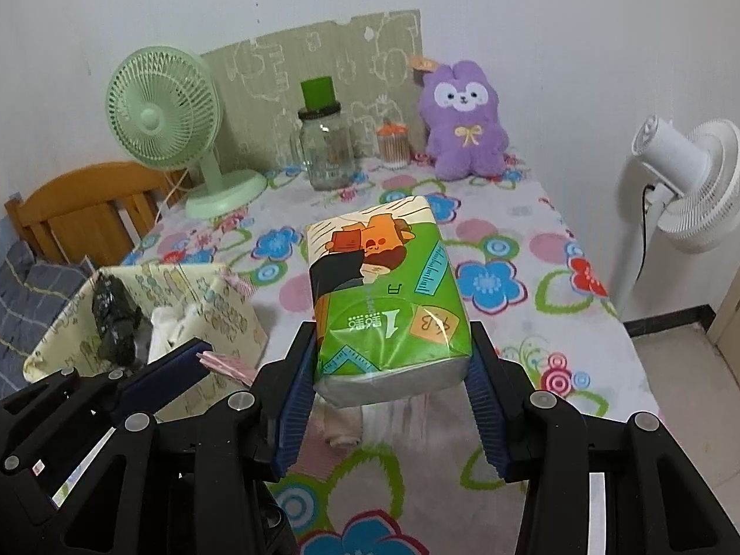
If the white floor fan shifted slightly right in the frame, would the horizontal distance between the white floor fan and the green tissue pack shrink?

no

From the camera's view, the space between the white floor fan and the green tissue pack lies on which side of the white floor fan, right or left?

left

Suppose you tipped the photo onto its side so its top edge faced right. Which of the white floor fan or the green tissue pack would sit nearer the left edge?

the green tissue pack

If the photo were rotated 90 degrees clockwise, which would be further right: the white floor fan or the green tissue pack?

the white floor fan

